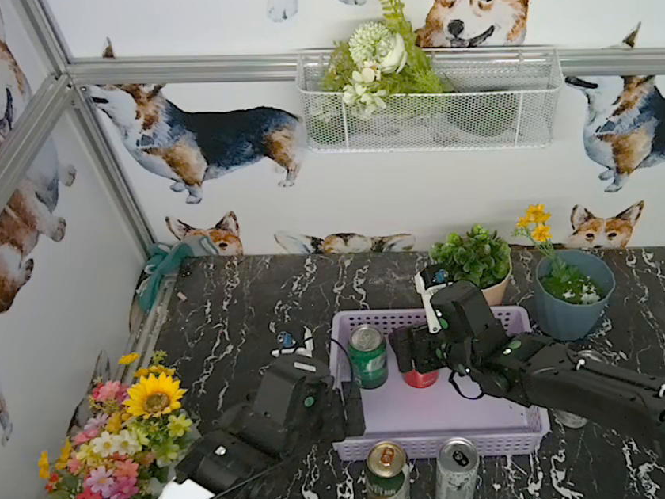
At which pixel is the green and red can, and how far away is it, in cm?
(386, 472), 82.4 cm
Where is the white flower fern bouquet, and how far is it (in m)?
(379, 60), 0.796 m
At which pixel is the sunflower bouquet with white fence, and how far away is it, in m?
(131, 439), 0.779 m
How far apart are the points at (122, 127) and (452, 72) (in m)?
0.585
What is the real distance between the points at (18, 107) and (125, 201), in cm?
28.9
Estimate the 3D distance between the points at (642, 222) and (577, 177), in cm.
20.4
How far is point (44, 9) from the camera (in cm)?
86.3
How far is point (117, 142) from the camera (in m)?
1.058
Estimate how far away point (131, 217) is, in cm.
114.7
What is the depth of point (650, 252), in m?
1.247
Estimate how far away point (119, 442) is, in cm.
77.4
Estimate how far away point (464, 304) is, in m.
0.705
